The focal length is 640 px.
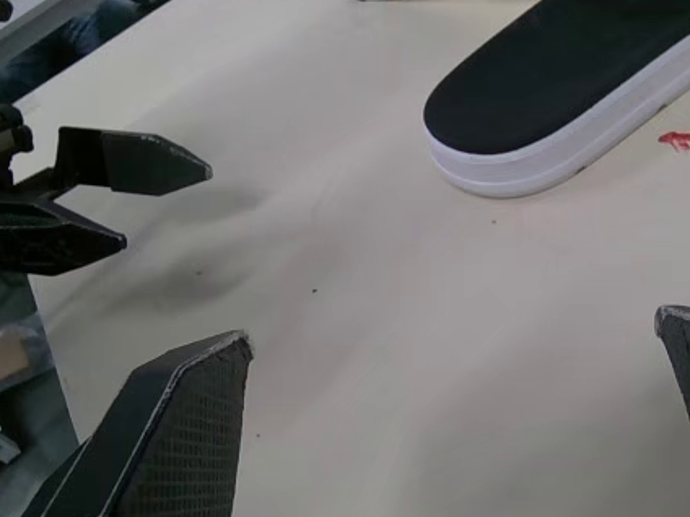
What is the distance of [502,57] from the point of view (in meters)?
0.280

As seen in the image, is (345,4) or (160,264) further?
(345,4)

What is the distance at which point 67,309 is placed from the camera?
343 millimetres

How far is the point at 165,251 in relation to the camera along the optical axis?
1.106 feet

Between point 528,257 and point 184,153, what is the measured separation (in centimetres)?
16.6

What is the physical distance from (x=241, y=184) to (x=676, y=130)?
8.45 inches

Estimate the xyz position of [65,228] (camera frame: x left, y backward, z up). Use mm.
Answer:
(108, -261, 11)

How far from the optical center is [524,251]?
0.728ft

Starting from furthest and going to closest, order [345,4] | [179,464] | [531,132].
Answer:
[345,4]
[531,132]
[179,464]

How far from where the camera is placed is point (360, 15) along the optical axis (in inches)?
16.92

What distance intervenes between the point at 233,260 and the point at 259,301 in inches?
1.49

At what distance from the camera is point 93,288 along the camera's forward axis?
34.5cm

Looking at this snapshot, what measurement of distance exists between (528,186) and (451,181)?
0.035 meters

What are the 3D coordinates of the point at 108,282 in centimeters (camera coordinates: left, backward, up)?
(12.2, -34.4, -1.3)

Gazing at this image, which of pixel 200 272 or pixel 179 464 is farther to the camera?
pixel 200 272

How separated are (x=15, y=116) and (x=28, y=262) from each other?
0.063 metres

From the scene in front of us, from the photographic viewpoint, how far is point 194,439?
78 mm

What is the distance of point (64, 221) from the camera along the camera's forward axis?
0.260m

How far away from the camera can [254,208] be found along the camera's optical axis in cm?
32.5

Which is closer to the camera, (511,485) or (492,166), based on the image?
(511,485)

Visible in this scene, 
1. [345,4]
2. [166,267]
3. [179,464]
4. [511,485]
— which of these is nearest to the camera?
[179,464]

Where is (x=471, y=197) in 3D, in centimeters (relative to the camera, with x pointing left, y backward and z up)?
(-5.1, -25.3, 2.4)
